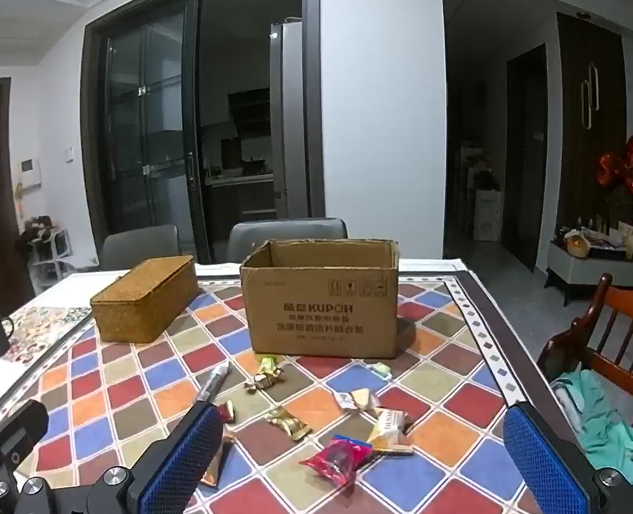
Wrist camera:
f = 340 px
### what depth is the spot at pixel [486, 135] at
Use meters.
about 3.574 meters

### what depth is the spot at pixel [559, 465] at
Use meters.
about 0.056 meters

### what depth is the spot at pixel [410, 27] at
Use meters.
about 1.341 meters

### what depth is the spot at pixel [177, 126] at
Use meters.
about 1.782 meters

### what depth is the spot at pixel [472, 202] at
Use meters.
about 3.508 meters

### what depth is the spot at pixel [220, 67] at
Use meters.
about 3.471 meters

